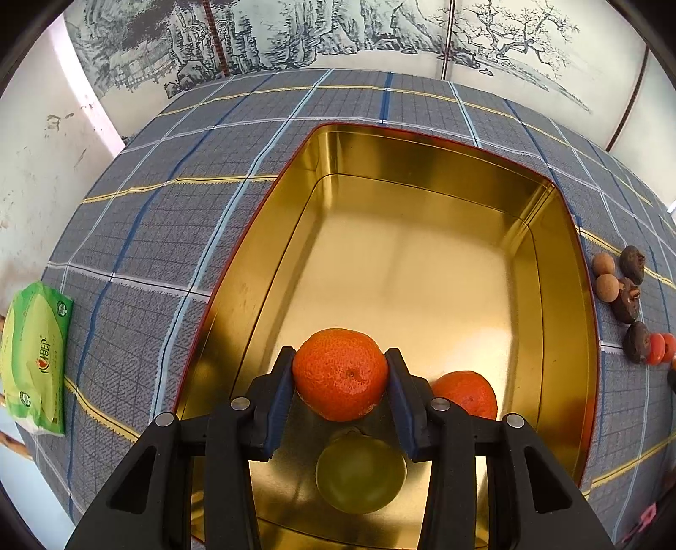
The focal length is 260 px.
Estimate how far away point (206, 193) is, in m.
0.197
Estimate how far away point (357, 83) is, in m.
0.295
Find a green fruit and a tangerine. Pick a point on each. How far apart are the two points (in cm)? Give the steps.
Green fruit: at (360, 474), depth ≈ 7.9 cm
Tangerine: at (340, 373), depth ≈ 9.5 cm
Difference across the image ≈ 3.8 cm
Depth difference = 9.5 - 7.9 = 1.6 cm
Distance = sqrt(difference across the image^2 + depth difference^2) = sqrt(3.8^2 + 1.6^2) = 4.1 cm
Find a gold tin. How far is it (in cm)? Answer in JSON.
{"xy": [562, 305], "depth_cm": 11.3}
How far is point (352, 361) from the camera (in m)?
0.097
